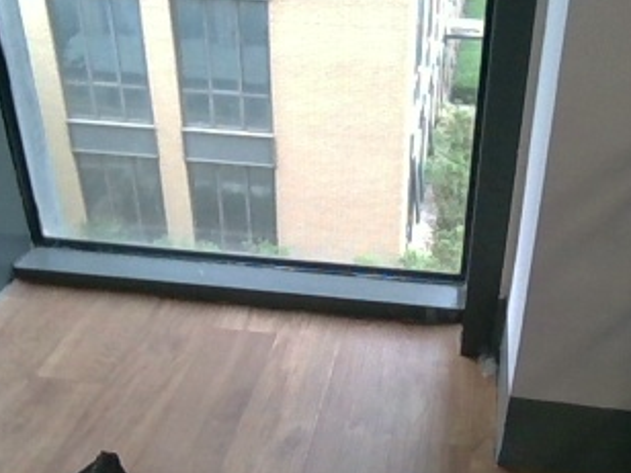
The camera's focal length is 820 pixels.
Input: the camera and pixel x=484, y=142 more than 0.64 metres apart? Answer yes or no.
Output: Yes
Input: the camera and pixel x=113, y=232 more than 0.6 metres apart? Answer yes or no.
Output: Yes
Input: the camera and pixel x=629, y=183 more than 1.3 metres apart? Answer yes or no.
Output: No
Input: the camera and pixel x=218, y=410 more than 0.5 metres apart? Answer yes or no.
Output: Yes
Input: the camera and pixel x=535, y=29 more than 2 metres apart? Answer yes or no.
Output: No
